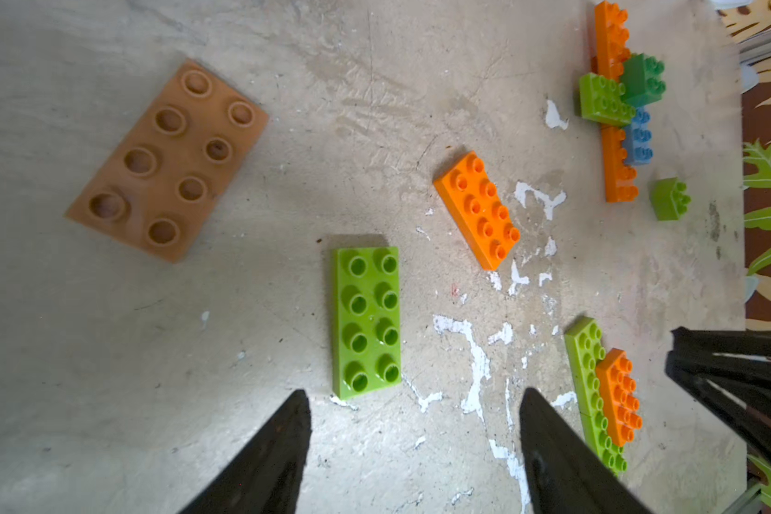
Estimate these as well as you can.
### Compared to the loose lime brick near <367, 320>, which way vertically is the brown brick near <168, 159> in the image, down or up?
up

### From the camera's viewpoint, is the loose lime brick near <367, 320> to the left of the gripper? (Y/N)
Y

### To place the brown brick near <168, 159> at the spare orange brick near <479, 211>, which direction across the image would it travel, left or right?
right

### If the spare orange brick near <479, 211> stays put, does the brown brick near <168, 159> need a nudge closer to the camera or farther from the camera to meet it?
farther

### Picture-wise, does getting the loose lime brick near <367, 320> to the spare orange brick near <479, 211> require moving it down or up?
up

